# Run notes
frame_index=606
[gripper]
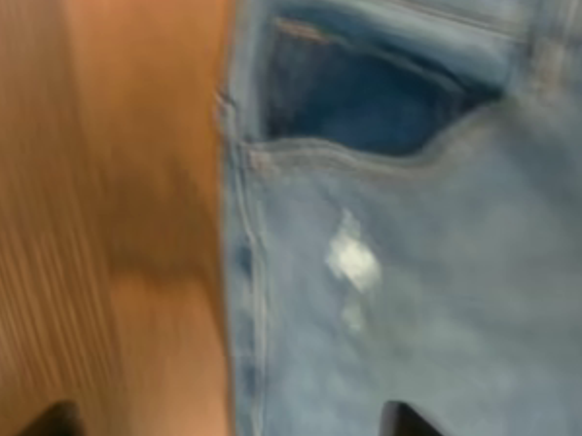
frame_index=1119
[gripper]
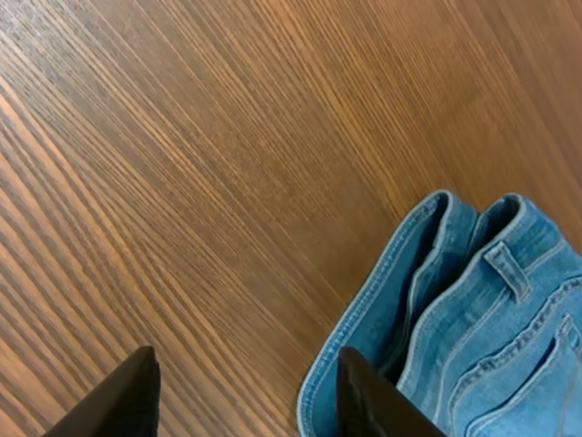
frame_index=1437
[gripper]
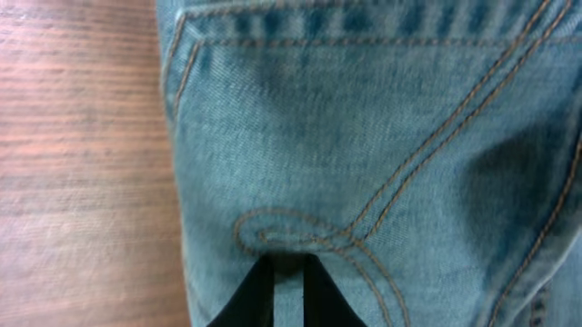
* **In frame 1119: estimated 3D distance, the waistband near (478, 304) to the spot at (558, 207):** 12 centimeters.
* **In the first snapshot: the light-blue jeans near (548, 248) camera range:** 25 centimeters.
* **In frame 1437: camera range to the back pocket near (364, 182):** 12 centimeters.
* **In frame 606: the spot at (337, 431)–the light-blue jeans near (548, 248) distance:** 11 centimeters.
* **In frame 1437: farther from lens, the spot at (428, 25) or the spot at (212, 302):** The spot at (212, 302).
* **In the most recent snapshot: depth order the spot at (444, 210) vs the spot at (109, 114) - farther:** The spot at (444, 210).
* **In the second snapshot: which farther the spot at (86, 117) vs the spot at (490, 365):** The spot at (490, 365).
